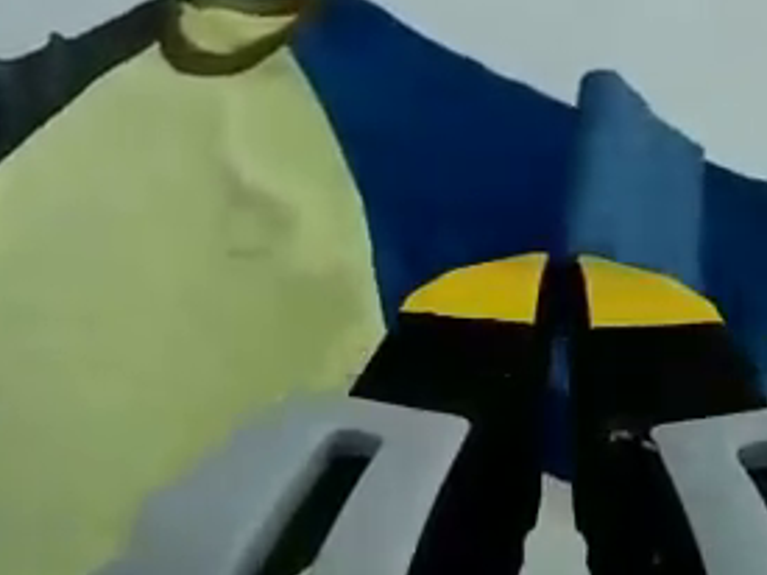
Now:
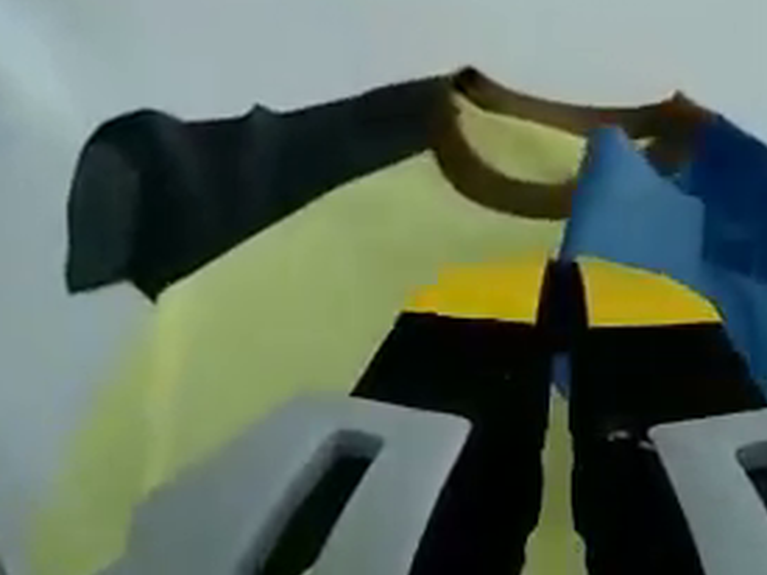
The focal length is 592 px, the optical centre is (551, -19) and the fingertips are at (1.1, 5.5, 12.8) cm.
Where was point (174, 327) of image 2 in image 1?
out of view
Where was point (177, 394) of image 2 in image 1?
out of view
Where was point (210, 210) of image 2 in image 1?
[16, 119]
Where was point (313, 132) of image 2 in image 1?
[86, 47]
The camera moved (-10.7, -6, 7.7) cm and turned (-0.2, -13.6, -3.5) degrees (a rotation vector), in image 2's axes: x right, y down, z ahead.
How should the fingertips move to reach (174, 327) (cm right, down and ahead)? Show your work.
Same point in image 1: out of view, so can't triangulate
Depth by eye: about 22.4 cm
Right of the camera: about -19.8 cm
Down from the camera: about 18.2 cm
From the fingertips = (right, down, depth) - fingertips = (-19.8, 18.2, 22.4) - (1.1, 5.5, 12.8) = (-20.9, 12.7, 9.6) cm
Would the fingertips close on that exact spot? no
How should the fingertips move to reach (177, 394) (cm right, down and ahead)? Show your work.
Same point in image 1: out of view, so can't triangulate
Depth by eye: about 19.4 cm
Right of the camera: about -18.5 cm
Down from the camera: about 20.4 cm
From the fingertips = (right, down, depth) - fingertips = (-18.5, 20.4, 19.4) - (1.1, 5.5, 12.8) = (-19.6, 14.9, 6.6) cm
Would the fingertips close on that exact spot? no
